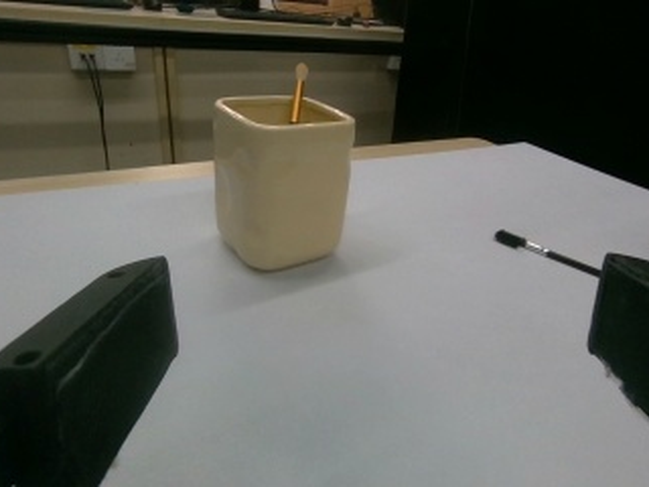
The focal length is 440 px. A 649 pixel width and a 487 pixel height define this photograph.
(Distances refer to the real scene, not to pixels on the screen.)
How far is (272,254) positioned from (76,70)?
1.265 meters

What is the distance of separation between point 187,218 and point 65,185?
7.16 inches

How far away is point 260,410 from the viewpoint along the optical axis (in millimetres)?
222

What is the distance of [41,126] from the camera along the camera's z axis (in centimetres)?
128.7

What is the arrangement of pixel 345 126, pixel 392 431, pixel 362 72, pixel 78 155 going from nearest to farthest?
pixel 392 431 < pixel 345 126 < pixel 78 155 < pixel 362 72

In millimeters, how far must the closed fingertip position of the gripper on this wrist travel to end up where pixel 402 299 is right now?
207

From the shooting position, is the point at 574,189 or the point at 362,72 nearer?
the point at 574,189

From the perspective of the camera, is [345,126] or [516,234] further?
[516,234]

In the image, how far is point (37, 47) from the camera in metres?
1.199

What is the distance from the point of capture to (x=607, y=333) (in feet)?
0.269

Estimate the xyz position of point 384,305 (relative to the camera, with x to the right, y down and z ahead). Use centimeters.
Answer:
(4.2, 4.3, 30.5)

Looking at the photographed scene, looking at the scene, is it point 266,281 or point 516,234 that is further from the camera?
point 516,234

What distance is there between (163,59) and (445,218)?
1256 mm

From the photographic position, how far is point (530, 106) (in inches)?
51.85

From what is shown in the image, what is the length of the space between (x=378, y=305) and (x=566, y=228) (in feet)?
0.849

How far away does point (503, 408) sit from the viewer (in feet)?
0.768

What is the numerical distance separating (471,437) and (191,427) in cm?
13.7

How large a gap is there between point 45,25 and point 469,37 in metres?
1.225

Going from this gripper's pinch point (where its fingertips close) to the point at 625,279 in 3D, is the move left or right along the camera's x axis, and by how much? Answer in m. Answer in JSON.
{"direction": "right", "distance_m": 0.041}

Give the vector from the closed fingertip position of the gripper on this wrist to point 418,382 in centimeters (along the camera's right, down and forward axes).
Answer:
(4.0, 7.1, 13.3)

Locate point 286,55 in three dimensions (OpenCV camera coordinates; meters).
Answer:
(-0.135, -0.682, 1.600)

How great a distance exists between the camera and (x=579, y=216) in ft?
1.547

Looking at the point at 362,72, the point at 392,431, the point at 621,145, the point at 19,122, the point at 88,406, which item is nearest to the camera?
the point at 88,406

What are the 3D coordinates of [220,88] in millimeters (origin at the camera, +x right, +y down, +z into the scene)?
(-360, -537, 1531)

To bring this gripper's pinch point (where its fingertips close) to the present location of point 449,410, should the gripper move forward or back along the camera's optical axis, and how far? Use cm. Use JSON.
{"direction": "forward", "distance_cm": 11.8}

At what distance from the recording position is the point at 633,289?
0.248ft

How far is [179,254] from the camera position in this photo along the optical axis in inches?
13.35
